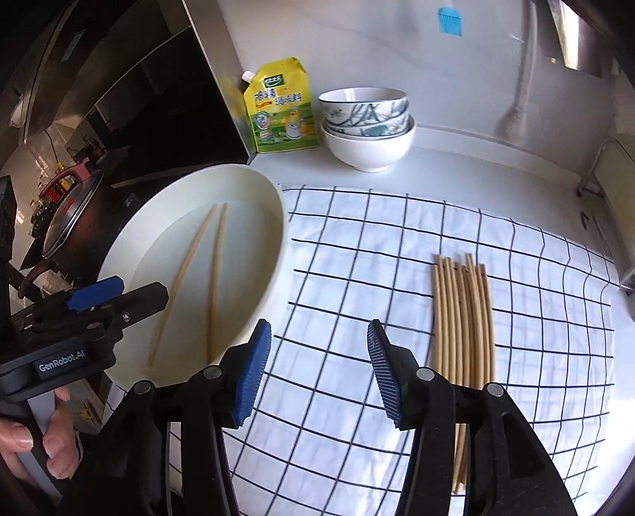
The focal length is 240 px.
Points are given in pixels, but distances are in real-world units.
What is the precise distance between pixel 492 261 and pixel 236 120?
0.447m

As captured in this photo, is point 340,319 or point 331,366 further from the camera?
point 340,319

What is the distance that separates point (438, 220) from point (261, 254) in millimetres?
210

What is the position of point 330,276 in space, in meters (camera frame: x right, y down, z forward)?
(0.012, 0.006, 0.264)

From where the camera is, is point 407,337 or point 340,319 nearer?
point 407,337

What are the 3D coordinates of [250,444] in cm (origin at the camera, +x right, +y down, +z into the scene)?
(-6.6, 16.8, 18.6)

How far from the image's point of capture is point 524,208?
0.265 meters

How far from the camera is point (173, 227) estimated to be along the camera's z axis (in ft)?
1.081

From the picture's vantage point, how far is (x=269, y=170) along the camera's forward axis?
397mm

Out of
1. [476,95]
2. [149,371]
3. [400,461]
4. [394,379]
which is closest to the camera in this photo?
[394,379]

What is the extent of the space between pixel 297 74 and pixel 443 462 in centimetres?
46.6

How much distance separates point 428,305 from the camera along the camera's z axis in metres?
0.228

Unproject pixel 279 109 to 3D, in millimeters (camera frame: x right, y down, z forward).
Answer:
(-70, -289, 363)

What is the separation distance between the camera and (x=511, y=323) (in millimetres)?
197

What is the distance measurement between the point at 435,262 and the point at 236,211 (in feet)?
0.845

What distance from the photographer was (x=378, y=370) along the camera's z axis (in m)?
0.092

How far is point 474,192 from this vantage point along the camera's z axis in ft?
0.969

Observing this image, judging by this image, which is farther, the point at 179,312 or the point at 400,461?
the point at 179,312

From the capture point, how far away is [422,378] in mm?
71

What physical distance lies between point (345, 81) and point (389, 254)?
295 millimetres

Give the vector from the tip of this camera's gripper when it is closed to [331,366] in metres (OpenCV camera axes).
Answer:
(0.011, 0.052, 0.087)

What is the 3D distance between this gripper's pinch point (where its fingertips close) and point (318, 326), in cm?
11.1

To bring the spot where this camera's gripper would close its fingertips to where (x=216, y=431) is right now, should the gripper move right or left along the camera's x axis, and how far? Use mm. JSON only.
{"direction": "left", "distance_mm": 29}

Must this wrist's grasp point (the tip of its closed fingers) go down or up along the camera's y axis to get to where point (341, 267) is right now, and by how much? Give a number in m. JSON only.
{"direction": "up", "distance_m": 0.041}

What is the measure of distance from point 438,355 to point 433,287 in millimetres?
72

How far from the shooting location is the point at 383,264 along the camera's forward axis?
26.0 cm

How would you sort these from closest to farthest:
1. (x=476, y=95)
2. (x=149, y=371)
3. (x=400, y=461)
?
(x=400, y=461) < (x=149, y=371) < (x=476, y=95)
